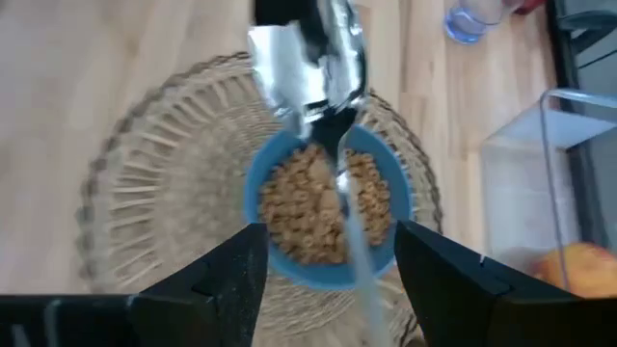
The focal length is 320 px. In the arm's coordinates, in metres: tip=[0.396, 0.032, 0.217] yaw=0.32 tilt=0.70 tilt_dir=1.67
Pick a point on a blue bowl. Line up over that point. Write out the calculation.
Blue bowl: at (331, 278)
Going straight down, the gripper lands at: (282, 260)
Offset right in the picture ≈ 0.042 m
Offset up in the picture ≈ -0.014 m
Picture right, in the arm's axes = (cos(yaw), sin(yaw)) = (cos(0.32), sin(0.32)) = (0.949, 0.315)
Picture up, in the arm's axes = (-sin(yaw), cos(yaw)) = (-0.315, 0.949)
Move = offset right * picture right + offset up * picture up = 0.042 * (0.949, 0.315) + (-0.014) * (-0.315, 0.949) = (0.044, 0.000) m
New position = tip + move = (0.396, 0.032) + (0.044, 0.000) = (0.440, 0.032) m
Length of the move = sqrt(0.044^2 + 0.000^2) = 0.044 m
Lined up to begin with (within 0.02 m)? 0.044 >= 0.02, so no
